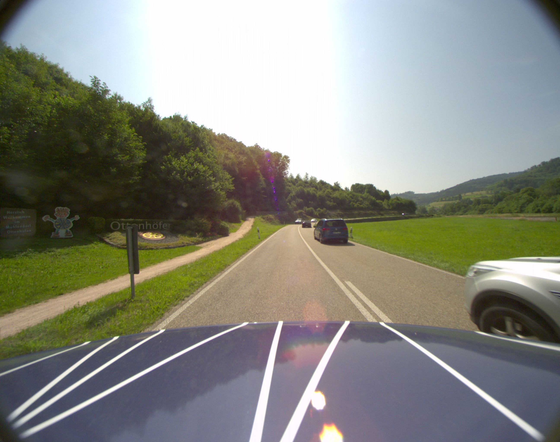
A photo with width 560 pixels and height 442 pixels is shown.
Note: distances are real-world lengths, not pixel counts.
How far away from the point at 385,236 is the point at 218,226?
730 inches

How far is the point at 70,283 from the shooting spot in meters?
5.95

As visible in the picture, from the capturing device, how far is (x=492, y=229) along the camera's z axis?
2529 cm

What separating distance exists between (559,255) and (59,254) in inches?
914

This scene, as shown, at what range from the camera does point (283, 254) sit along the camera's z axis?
9.69 m

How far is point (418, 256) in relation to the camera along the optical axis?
30.6 feet

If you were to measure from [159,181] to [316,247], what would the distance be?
661 inches

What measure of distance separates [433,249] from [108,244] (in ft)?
66.6

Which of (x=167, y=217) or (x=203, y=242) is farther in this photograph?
(x=167, y=217)

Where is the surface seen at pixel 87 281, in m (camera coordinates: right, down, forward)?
(-6.38, 1.94, 6.48)

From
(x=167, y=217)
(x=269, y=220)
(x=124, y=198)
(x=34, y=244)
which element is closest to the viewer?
(x=34, y=244)

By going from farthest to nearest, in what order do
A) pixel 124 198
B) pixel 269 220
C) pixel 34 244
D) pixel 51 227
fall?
pixel 269 220 → pixel 124 198 → pixel 51 227 → pixel 34 244

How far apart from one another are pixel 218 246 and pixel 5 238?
33.2 ft

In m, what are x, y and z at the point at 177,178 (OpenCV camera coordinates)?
(-9.90, -4.26, 18.80)

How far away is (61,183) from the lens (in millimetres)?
13750

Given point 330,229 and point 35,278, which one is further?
point 330,229

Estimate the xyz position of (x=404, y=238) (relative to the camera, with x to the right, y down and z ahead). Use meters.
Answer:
(12.09, 1.53, 19.18)

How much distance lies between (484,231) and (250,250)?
29.0m

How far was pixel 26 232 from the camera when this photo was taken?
10205mm

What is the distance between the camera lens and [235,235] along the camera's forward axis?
848 inches

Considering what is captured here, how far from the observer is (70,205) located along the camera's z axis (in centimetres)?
1668

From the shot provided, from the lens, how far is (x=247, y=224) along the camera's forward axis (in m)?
32.0

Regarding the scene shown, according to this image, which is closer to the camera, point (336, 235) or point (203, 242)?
point (336, 235)
